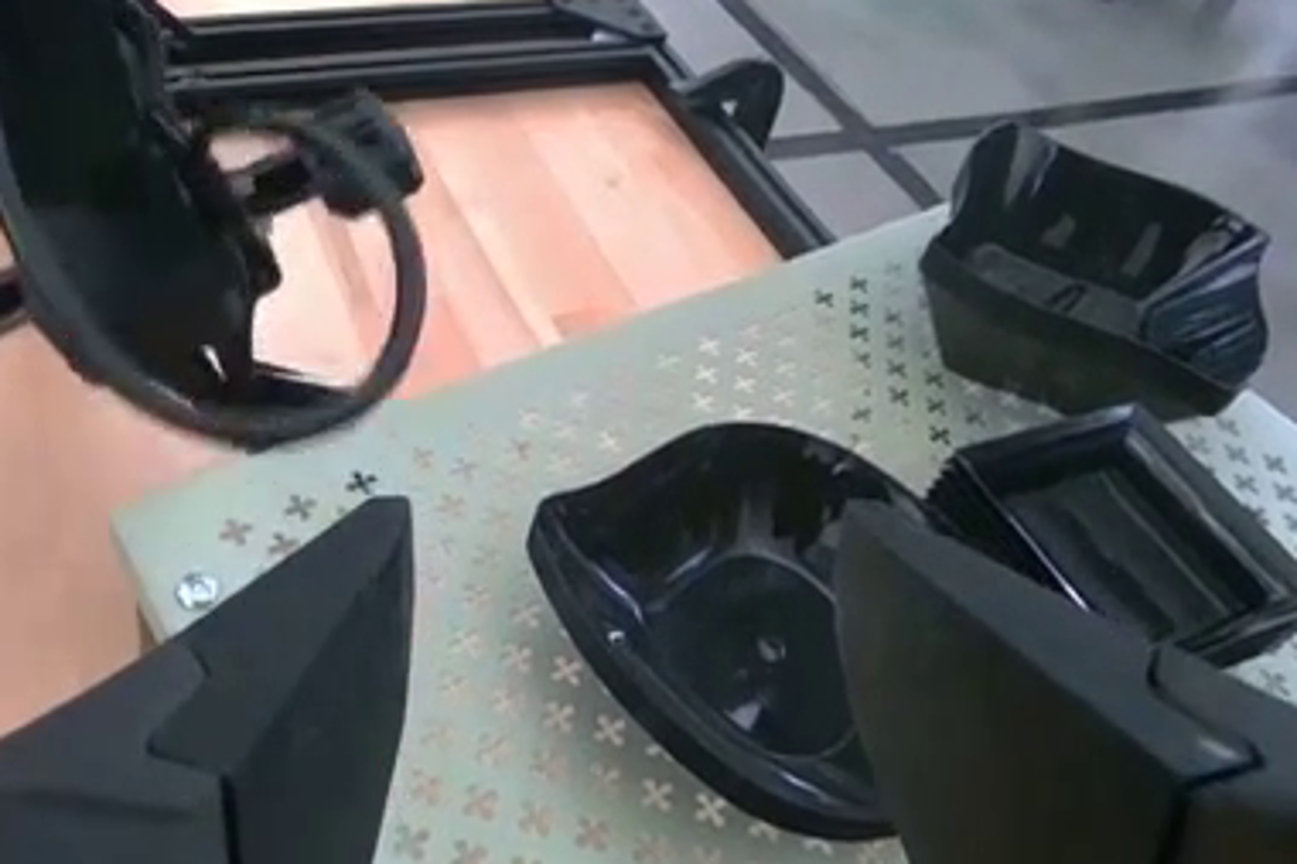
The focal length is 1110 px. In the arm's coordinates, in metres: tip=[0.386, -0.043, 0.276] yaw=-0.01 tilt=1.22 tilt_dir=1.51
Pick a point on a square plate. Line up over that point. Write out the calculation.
Square plate: pixel (1124, 531)
Where the gripper would land: below the picture
Offset right in the picture ≈ 0.154 m
Offset up in the picture ≈ 0.109 m
Picture right, in the arm's axes = (cos(yaw), sin(yaw)) = (cos(-0.01), sin(-0.01)) = (1.000, -0.010)
Picture up, in the arm's axes = (-sin(yaw), cos(yaw)) = (0.010, 1.000)
Move = offset right × picture right + offset up × picture up = 0.154 × (1.000, -0.010) + 0.109 × (0.010, 1.000) = (0.155, 0.107) m
New position = tip + move = (0.386, -0.043) + (0.155, 0.107) = (0.541, 0.064) m
Length of the move = √(0.155² + 0.107²) = 0.188 m
Lined up to begin with (within 0.02 m)? 0.188 ≥ 0.02, so no
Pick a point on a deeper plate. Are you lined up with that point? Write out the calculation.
Deeper plate: pixel (1097, 268)
Where the gripper would land: below the picture
Offset right in the picture ≈ 0.188 m
Offset up in the picture ≈ 0.216 m
Picture right, in the arm's axes = (cos(yaw), sin(yaw)) = (cos(-0.01), sin(-0.01)) = (1.000, -0.010)
Picture up, in the arm's axes = (-sin(yaw), cos(yaw)) = (0.010, 1.000)
Move = offset right × picture right + offset up × picture up = 0.188 × (1.000, -0.010) + 0.216 × (0.010, 1.000) = (0.190, 0.214) m
New position = tip + move = (0.386, -0.043) + (0.190, 0.214) = (0.576, 0.171) m
Length of the move = √(0.190² + 0.214²) = 0.286 m
Lined up (within 0.02 m)? 0.286 ≥ 0.02, so no
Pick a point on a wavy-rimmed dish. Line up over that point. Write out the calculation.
Wavy-rimmed dish: pixel (742, 612)
Where the gripper would land: below the picture
Offset right in the picture ≈ 0.053 m
Offset up in the picture ≈ 0.078 m
Picture right, in the arm's axes = (cos(yaw), sin(yaw)) = (cos(-0.01), sin(-0.01)) = (1.000, -0.010)
Picture up, in the arm's axes = (-sin(yaw), cos(yaw)) = (0.010, 1.000)
Move = offset right × picture right + offset up × picture up = 0.053 × (1.000, -0.010) + 0.078 × (0.010, 1.000) = (0.054, 0.077) m
New position = tip + move = (0.386, -0.043) + (0.054, 0.077) = (0.440, 0.034) m
Length of the move = √(0.054² + 0.077²) = 0.094 m
Lined up to begin with (within 0.02 m)? 0.094 ≥ 0.02, so no
